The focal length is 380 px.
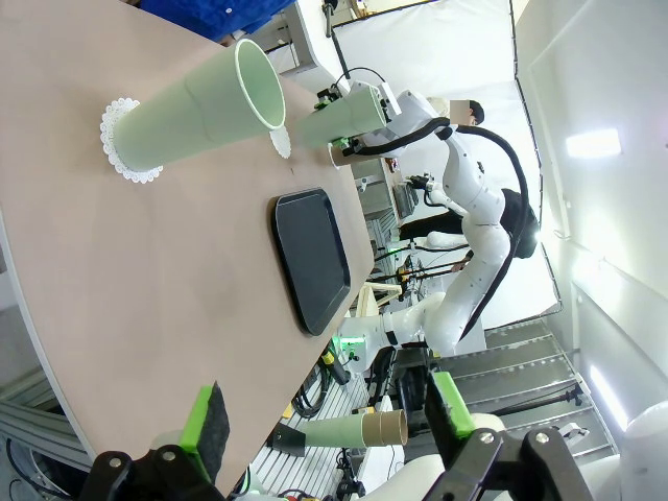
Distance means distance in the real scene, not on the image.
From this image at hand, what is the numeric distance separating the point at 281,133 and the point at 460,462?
80.6 centimetres

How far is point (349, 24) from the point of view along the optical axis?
337.8 cm

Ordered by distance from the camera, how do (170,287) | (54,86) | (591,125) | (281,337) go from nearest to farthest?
(54,86) → (170,287) → (281,337) → (591,125)

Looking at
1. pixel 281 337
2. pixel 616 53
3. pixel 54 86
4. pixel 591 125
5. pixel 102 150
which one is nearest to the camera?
pixel 54 86

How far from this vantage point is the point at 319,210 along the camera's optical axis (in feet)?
3.071

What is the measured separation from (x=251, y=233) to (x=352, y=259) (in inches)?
23.28

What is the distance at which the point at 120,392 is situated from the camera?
272 mm

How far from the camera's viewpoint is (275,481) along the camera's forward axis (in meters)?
0.706

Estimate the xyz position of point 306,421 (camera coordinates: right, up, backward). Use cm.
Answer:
(-5.5, -40.5, -88.4)

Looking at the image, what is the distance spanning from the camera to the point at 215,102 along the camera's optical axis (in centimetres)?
26.9

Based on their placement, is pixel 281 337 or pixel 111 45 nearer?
pixel 111 45

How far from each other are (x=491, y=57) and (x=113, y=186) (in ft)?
13.856

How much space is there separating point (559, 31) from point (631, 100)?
130.9 centimetres

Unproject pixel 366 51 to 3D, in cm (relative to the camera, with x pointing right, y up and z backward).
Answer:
(39.7, 212.6, -349.0)

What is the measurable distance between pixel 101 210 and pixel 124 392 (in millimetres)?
161

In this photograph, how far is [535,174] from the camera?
3947 millimetres

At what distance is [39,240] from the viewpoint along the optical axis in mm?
226

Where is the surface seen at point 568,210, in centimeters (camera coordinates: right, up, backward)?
(265.3, 53.2, -359.0)

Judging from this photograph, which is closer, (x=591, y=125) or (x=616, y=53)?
(x=616, y=53)

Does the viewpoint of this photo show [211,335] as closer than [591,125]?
Yes

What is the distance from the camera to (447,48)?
339.6 centimetres

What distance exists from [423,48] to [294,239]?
3.577 metres

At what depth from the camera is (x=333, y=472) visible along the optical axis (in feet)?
3.115
